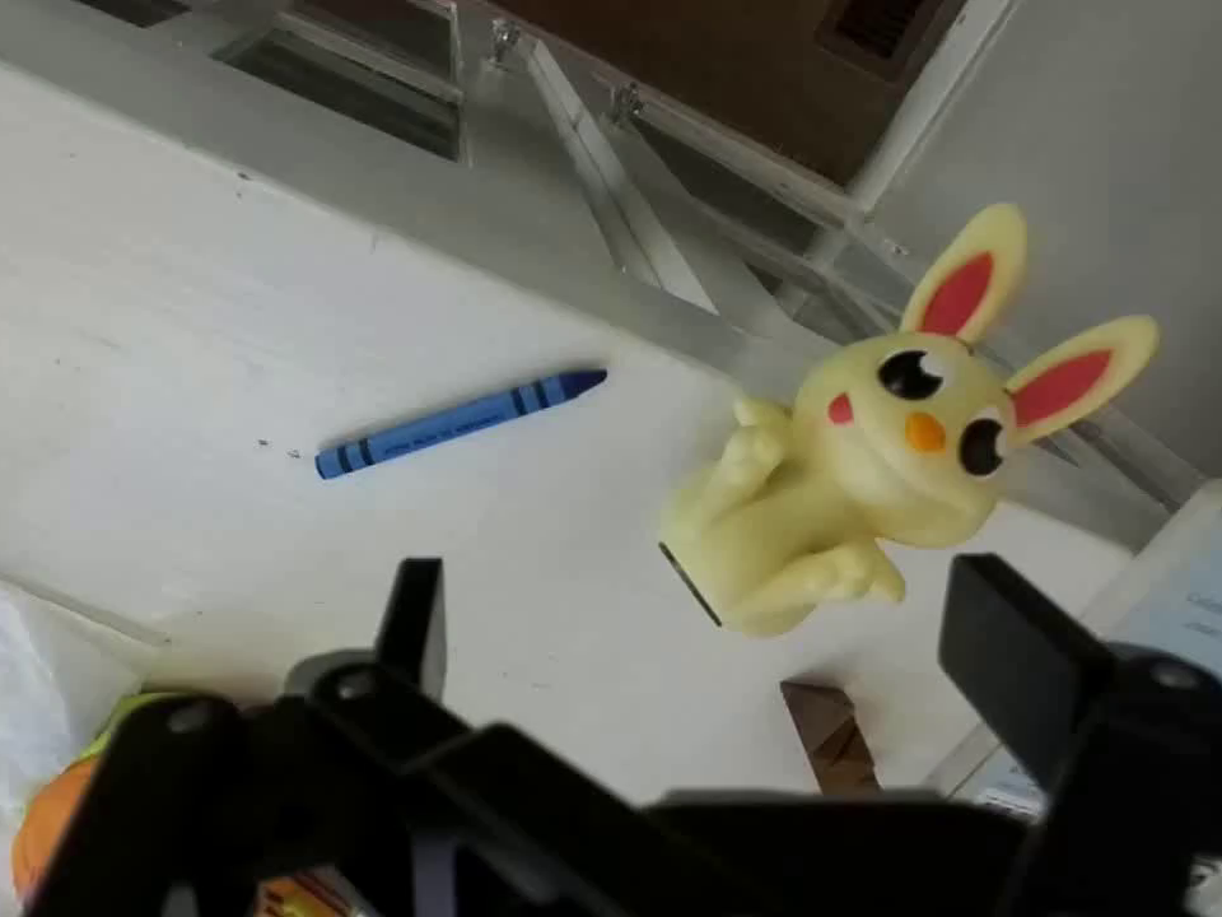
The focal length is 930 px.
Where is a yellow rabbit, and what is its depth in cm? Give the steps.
Position in the image: (854, 440)
Edge pixels: (831, 355), (983, 527)
Size in pixels = sqrt((983 - 831)^2 + (527 - 355)^2) = 230 px
Actual size ≈ 5.8 cm
Depth = focal length * actual size / size in pixels = 930 * 5.8 / 230 = 23.5 cm
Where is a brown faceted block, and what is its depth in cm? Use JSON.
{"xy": [830, 738], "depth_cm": 33.3}
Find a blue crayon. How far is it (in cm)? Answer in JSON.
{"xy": [460, 423], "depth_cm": 26.4}
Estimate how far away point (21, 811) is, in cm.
31.2
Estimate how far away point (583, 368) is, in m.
0.264
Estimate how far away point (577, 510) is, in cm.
28.9
